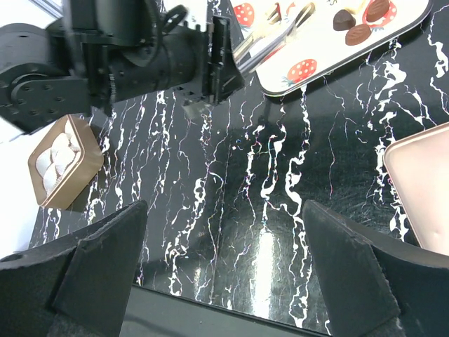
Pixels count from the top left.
Would the tray at (318, 50) have to move leftward in the picture to reach its centre?
Answer: yes
Which border of the frame, right or left, lies furthest from the tray at (318, 50)?
Answer: left
